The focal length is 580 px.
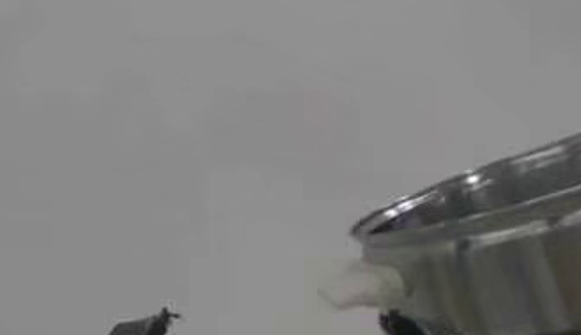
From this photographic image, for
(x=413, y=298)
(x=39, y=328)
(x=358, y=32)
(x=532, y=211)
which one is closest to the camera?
(x=532, y=211)

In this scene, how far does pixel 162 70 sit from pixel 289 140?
0.557 ft

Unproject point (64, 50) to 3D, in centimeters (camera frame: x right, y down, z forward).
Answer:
(-25.3, -13.0, 63.7)

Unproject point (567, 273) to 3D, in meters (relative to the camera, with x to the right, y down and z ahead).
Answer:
(0.138, 0.054, 0.300)

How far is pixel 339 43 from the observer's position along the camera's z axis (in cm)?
71.4

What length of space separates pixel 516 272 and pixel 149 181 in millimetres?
451

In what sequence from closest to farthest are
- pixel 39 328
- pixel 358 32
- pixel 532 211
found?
1. pixel 532 211
2. pixel 39 328
3. pixel 358 32

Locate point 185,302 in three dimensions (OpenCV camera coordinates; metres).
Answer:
(-0.125, 0.158, 0.673)

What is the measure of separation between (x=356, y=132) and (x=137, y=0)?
0.30 m

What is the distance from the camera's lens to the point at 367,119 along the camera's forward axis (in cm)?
72.2

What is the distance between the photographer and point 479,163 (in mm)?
760

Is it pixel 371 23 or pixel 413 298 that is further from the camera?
pixel 371 23

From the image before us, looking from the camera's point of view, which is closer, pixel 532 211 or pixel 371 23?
pixel 532 211

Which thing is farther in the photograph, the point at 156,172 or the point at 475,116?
the point at 475,116

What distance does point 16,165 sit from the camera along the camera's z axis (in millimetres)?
626

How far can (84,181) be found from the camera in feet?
2.11

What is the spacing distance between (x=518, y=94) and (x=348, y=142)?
239 millimetres

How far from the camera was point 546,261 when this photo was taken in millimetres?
303

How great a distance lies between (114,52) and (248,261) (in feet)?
0.94

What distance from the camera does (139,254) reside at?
25.96 inches

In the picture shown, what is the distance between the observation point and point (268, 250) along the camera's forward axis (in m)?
0.70

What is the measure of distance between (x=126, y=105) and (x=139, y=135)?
3.7 cm

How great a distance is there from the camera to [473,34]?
0.76m
